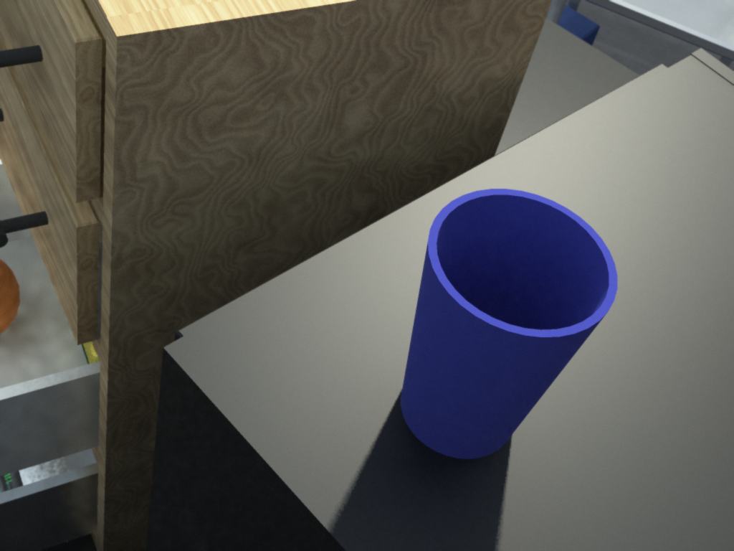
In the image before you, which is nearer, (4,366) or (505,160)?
(505,160)

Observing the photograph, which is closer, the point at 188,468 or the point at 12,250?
the point at 188,468

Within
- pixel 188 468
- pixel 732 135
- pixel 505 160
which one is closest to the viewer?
pixel 188 468

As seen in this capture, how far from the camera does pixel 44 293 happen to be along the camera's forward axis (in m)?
0.824

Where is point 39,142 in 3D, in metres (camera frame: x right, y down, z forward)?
(-0.179, -0.072, 0.617)

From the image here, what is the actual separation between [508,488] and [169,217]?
242 millimetres

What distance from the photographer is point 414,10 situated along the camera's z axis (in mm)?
548

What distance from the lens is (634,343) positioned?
0.488 metres

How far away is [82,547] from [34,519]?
0.231ft

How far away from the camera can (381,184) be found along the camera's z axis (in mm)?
642

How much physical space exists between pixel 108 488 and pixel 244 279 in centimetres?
20.5

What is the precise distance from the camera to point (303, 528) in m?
0.416

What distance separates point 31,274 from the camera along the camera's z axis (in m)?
0.833

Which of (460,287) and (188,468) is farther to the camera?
(188,468)

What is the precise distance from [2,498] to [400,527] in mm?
434

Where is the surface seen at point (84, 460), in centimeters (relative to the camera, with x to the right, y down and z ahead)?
(-21.9, 14.3, 87.7)

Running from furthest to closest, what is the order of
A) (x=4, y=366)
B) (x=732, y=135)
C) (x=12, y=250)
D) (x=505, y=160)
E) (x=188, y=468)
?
(x=12, y=250), (x=4, y=366), (x=732, y=135), (x=505, y=160), (x=188, y=468)

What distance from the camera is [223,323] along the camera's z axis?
454 mm

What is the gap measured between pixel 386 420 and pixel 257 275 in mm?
233

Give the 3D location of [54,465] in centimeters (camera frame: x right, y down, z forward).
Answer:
(-24.0, 14.6, 86.9)

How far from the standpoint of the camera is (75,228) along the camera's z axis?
0.585m

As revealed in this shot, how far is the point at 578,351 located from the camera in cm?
47.9

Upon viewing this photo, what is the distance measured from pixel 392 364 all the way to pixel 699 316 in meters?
0.148
